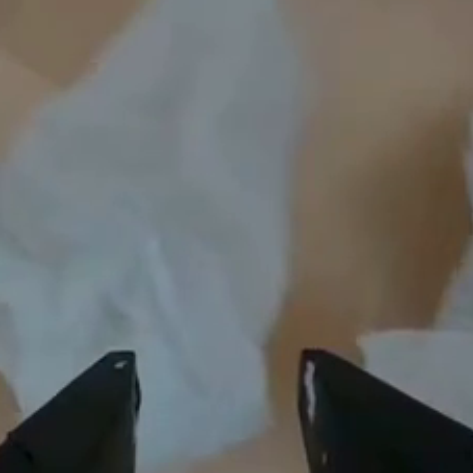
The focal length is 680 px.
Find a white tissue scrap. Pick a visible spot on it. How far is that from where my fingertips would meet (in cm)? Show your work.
Where the fingertips would meet: pixel (223, 379), depth ≈ 11.0 cm
White tissue scrap: pixel (98, 246), depth ≈ 16.1 cm
Ahead = object depth - fingertip depth = 16.1 - 11.0 = 5.1 cm
Right of the fingertips ≈ -2.5 cm
Down from the fingertips ≈ -2.2 cm
Straight-line distance = sqrt(ahead^2 + right^2 + down^2) = sqrt(5.1^2 + (-2.5)^2 + (-2.2)^2) = 6.1 cm
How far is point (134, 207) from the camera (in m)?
0.16
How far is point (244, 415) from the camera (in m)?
0.17
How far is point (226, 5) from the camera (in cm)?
16.6
